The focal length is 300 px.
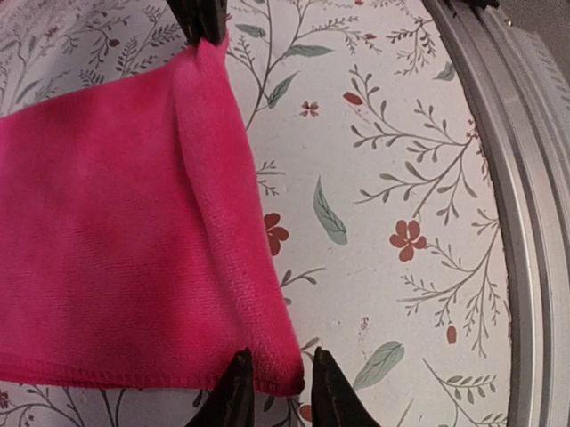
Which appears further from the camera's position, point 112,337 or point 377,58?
point 377,58

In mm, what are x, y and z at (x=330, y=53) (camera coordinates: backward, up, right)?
(-166, 94, 29)

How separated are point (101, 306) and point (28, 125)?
0.115 m

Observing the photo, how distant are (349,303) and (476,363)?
0.072 m

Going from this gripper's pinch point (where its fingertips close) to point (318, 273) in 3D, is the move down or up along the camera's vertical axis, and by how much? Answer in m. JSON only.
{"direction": "up", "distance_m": 0.025}

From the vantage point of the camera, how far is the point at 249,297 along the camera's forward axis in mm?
97

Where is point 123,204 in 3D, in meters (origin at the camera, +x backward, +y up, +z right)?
(-0.116, 0.002, -0.067)

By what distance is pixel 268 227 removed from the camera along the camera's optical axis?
13.0cm

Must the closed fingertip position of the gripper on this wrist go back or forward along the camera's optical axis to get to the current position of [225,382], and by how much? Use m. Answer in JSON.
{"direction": "back", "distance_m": 0.023}

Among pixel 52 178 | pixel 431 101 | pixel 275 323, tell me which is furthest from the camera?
pixel 431 101

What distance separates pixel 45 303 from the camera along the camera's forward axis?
10.1 cm

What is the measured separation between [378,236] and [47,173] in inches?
6.42

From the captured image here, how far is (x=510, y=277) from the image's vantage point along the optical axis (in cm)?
12.2

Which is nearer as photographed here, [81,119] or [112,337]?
[112,337]

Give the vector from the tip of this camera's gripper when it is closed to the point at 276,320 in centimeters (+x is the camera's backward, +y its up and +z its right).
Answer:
(-0.5, 1.4, -0.2)

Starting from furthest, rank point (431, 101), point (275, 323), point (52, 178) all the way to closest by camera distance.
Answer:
point (431, 101)
point (52, 178)
point (275, 323)

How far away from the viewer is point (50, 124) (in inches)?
5.03

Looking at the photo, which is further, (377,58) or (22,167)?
(377,58)

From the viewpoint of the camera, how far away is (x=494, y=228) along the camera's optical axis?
0.430 feet

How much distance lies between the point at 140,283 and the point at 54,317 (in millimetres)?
47

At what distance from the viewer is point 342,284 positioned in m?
0.122

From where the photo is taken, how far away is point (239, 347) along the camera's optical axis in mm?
100

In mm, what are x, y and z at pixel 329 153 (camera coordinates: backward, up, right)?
(-142, 27, 22)

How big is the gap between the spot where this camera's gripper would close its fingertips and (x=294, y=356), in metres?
0.005

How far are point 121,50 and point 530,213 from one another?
27.7cm

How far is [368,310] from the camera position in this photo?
0.118 meters

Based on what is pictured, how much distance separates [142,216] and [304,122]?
89 millimetres
